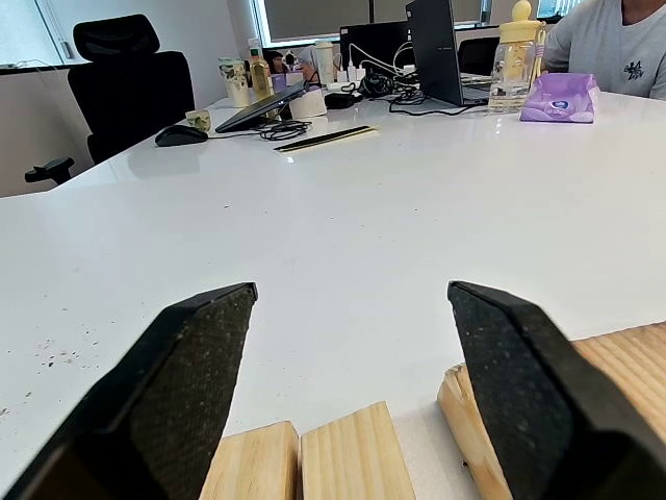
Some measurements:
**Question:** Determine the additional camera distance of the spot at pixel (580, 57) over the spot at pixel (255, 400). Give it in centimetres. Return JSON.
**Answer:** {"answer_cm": 73.5}

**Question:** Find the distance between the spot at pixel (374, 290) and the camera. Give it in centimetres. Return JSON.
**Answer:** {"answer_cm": 23.0}

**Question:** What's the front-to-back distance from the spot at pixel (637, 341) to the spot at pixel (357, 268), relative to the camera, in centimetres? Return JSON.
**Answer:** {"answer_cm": 11.8}

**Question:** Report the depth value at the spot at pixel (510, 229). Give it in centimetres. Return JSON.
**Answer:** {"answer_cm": 28.2}

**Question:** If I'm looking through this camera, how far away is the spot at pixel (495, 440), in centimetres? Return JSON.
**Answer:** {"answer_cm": 7.2}

